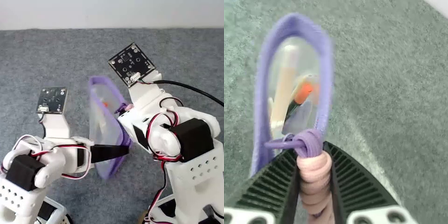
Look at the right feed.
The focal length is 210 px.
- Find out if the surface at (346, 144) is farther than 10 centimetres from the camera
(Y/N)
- Y.
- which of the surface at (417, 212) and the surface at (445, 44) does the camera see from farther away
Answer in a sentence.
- Of the surface at (417, 212) and the surface at (445, 44), the one sitting further away is the surface at (445, 44).
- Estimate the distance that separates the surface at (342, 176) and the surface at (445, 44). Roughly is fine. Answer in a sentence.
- The actual distance between the surface at (342, 176) and the surface at (445, 44) is close to 40 centimetres.
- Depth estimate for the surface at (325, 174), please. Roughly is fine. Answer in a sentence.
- Looking through the camera, the surface at (325, 174) is about 11 centimetres away.
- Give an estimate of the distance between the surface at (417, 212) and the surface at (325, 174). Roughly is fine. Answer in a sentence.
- The direct distance between the surface at (417, 212) and the surface at (325, 174) works out to 28 centimetres.
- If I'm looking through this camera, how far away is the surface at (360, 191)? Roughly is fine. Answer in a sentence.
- The surface at (360, 191) lies at roughly 9 centimetres from the camera.
